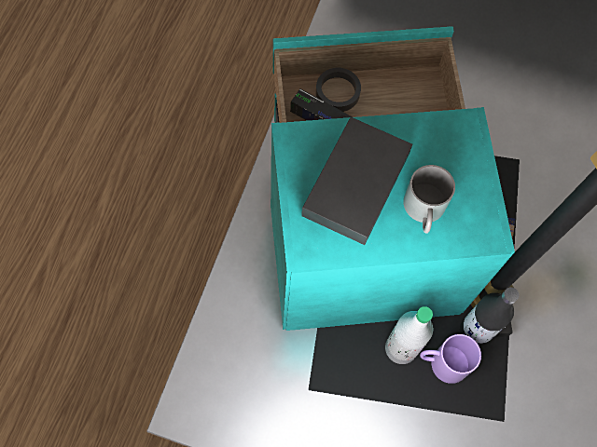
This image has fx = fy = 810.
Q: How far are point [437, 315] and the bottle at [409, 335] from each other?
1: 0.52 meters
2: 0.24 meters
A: 2
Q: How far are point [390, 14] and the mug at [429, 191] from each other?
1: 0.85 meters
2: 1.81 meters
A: 1
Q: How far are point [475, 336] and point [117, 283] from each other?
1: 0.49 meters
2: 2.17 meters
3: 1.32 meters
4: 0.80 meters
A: 3
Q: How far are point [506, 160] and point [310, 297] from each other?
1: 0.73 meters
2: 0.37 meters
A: 1
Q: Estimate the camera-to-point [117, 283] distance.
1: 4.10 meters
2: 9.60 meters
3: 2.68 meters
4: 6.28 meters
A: 3
